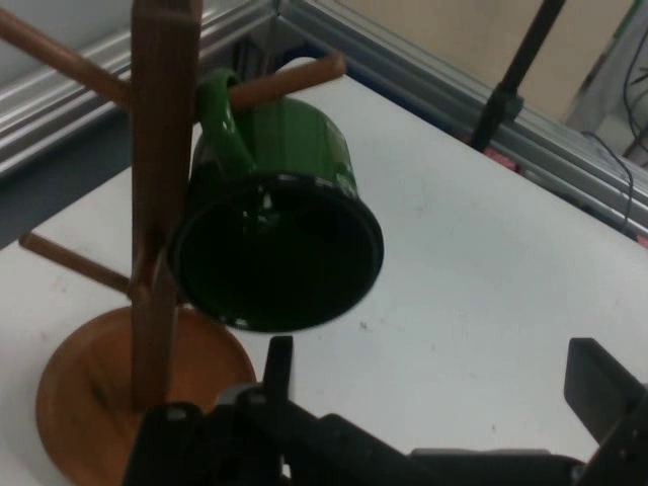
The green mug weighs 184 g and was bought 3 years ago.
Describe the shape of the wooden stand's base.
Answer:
The base is a round, flat disc.
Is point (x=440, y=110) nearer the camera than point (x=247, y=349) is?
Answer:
No
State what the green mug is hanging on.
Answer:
A peg of the wooden stand.
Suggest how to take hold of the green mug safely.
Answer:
Grip it gently and keep it steady.
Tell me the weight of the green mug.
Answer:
The green mug weighs 184 g.
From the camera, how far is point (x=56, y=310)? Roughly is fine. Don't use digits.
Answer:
Four hundred seventy-nine millimetres
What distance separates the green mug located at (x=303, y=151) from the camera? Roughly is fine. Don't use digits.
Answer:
Two hundred fifty-six millimetres
